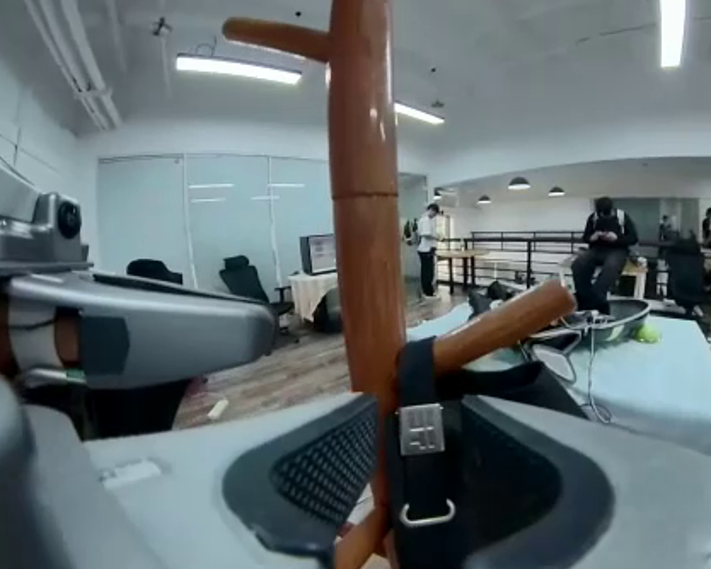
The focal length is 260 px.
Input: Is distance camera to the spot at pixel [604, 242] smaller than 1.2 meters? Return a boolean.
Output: false
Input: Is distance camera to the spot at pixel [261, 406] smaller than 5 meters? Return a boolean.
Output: true
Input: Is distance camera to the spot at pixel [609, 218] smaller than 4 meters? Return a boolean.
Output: true
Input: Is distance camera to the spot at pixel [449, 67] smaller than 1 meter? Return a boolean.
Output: false
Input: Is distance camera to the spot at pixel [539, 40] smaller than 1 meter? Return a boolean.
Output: false
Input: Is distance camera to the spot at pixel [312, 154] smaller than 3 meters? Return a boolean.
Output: false
